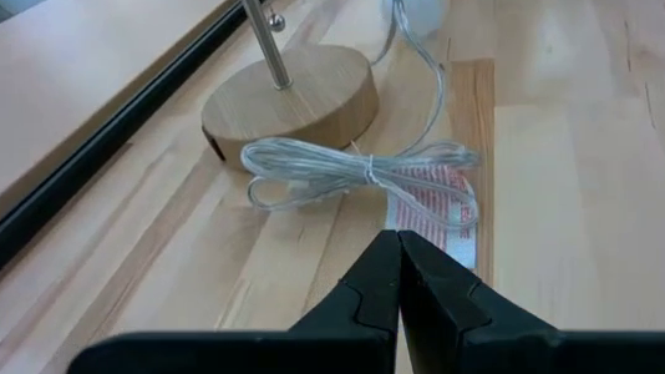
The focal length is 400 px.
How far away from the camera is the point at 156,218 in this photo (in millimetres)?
293

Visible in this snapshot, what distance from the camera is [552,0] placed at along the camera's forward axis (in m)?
0.370

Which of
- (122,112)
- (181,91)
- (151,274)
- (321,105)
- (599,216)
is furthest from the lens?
(181,91)

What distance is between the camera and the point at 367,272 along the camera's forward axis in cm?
7.7

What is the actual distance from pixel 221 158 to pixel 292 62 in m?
0.102

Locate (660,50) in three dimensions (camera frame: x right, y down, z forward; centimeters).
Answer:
(24.1, -10.0, 27.4)

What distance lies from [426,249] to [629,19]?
14.00 inches

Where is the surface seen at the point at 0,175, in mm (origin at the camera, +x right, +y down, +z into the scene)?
(-307, -11, 393)

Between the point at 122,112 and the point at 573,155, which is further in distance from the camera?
the point at 122,112

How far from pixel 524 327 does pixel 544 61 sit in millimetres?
307

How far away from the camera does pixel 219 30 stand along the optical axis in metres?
0.516

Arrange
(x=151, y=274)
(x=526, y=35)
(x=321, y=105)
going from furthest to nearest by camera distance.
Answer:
1. (x=526, y=35)
2. (x=321, y=105)
3. (x=151, y=274)

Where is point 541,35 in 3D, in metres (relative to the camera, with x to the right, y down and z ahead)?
(0.180, -0.131, 0.331)

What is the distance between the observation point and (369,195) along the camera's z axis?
0.251 m

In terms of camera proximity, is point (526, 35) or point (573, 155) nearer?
point (573, 155)

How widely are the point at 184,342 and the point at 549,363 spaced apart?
0.033 meters

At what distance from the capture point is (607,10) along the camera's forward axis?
333 millimetres

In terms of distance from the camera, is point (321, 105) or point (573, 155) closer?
point (573, 155)

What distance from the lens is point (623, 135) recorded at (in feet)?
0.749

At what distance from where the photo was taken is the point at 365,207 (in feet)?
0.802

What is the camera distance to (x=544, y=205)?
0.209 m

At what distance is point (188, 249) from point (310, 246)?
82mm

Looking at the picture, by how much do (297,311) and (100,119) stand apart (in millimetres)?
358
